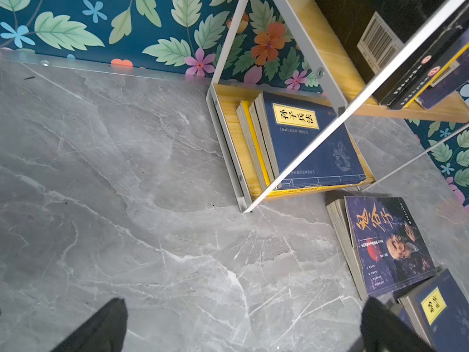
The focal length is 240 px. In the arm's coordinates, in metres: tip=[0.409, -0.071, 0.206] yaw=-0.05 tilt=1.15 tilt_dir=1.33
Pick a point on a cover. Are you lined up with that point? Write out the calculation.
Cover: at (396, 260)
Where the gripper would land if lowered vertically: (163, 348)
Gap right in the picture ≈ 0.377 m
Gap up in the picture ≈ 0.125 m
Picture right, in the arm's axes = (cos(yaw), sin(yaw)) = (cos(-0.05), sin(-0.05)) = (0.999, -0.050)
Picture up, in the arm's axes = (-sin(yaw), cos(yaw)) = (0.050, 0.999)
Move = gap right · picture right + gap up · picture up = 0.377 · (0.999, -0.050) + 0.125 · (0.050, 0.999) = (0.383, 0.106) m
New position = tip + move = (0.409, -0.071) + (0.383, 0.106) = (0.792, 0.035) m
Distance to move = √(0.383² + 0.106²) = 0.397 m
Lined up (within 0.02 m)? 0.397 ≥ 0.02, so no
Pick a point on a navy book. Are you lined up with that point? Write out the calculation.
Navy book: at (294, 119)
Where the gripper would land if lowered vertically: (163, 348)
Gap right in the picture ≈ 0.122 m
Gap up in the picture ≈ 0.260 m
Picture right, in the arm's axes = (cos(yaw), sin(yaw)) = (cos(-0.05), sin(-0.05)) = (0.999, -0.050)
Picture up, in the arm's axes = (-sin(yaw), cos(yaw)) = (0.050, 0.999)
Move = gap right · picture right + gap up · picture up = 0.122 · (0.999, -0.050) + 0.260 · (0.050, 0.999) = (0.135, 0.254) m
New position = tip + move = (0.409, -0.071) + (0.135, 0.254) = (0.544, 0.183) m
Distance to move = √(0.135² + 0.254²) = 0.288 m
Lined up (within 0.02 m)? 0.288 ≥ 0.02, so no
